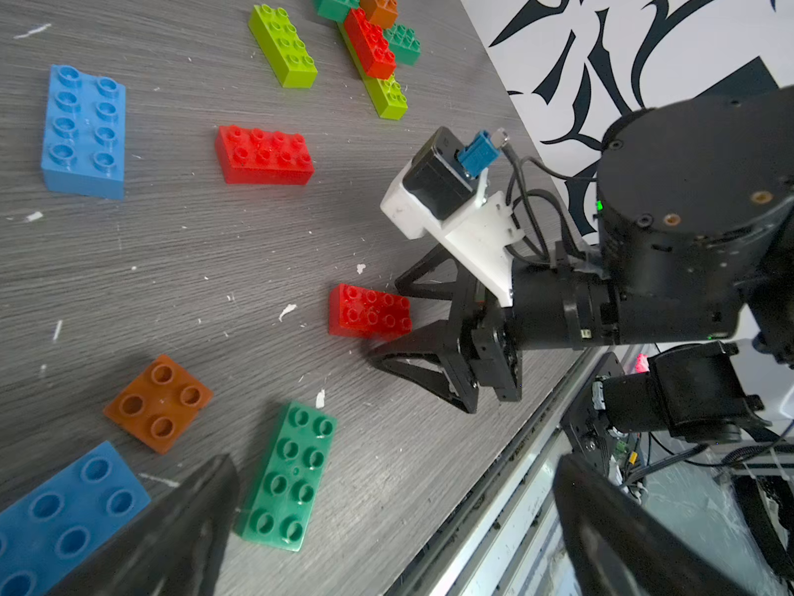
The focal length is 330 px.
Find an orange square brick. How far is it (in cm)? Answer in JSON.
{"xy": [157, 406], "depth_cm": 15.5}
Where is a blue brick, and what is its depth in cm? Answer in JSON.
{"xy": [84, 131], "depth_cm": 17.8}
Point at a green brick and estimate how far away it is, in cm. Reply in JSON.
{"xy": [276, 510], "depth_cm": 16.8}
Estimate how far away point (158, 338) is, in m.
0.18
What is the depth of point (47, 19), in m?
0.20
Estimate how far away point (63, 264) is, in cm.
16.7
